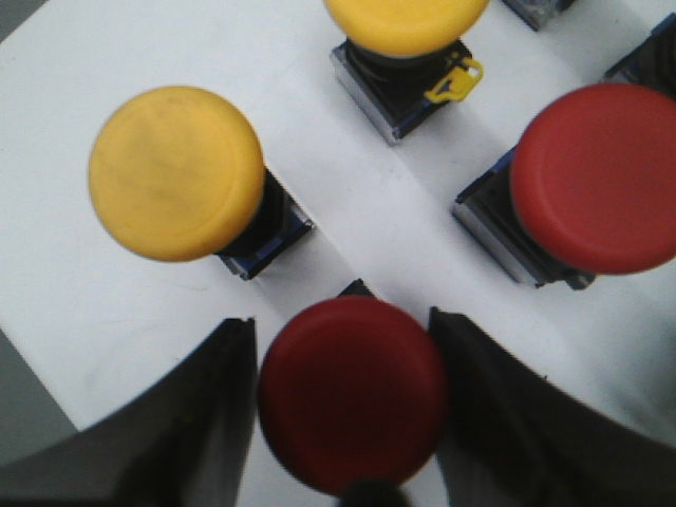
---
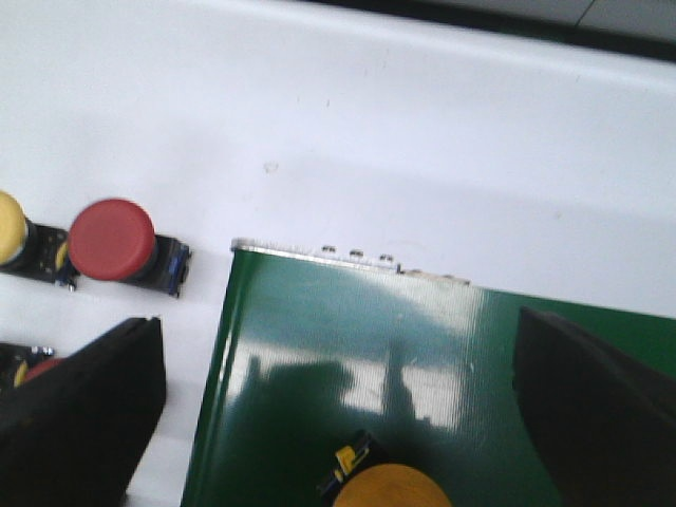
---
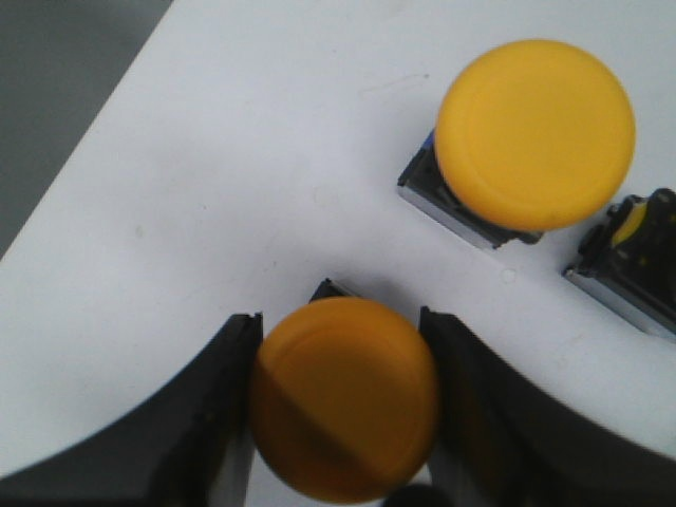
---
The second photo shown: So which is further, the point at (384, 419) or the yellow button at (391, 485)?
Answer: The point at (384, 419), by depth.
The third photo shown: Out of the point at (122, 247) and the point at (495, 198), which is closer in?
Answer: The point at (495, 198) sits closer.
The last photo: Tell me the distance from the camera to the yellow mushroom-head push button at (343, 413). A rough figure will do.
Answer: It's 97 mm away.
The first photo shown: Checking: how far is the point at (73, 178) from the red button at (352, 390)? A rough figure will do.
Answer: Looks like 143 mm.
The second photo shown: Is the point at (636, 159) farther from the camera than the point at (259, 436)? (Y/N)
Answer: Y
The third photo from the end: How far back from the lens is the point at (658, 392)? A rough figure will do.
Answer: About 167 mm.
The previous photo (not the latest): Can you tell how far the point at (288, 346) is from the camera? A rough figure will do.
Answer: Its depth is about 230 mm.
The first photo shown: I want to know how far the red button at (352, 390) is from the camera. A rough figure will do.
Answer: Its depth is about 100 mm.
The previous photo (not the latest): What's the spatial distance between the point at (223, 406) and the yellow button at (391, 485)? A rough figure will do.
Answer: Best guess: 81 mm.
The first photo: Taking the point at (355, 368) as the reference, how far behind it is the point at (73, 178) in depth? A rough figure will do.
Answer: Approximately 90 mm.
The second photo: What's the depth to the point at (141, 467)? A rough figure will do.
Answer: 278 mm.
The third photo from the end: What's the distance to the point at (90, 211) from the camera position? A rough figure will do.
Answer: 188 mm or so.
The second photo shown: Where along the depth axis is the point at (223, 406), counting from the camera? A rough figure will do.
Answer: About 223 mm.
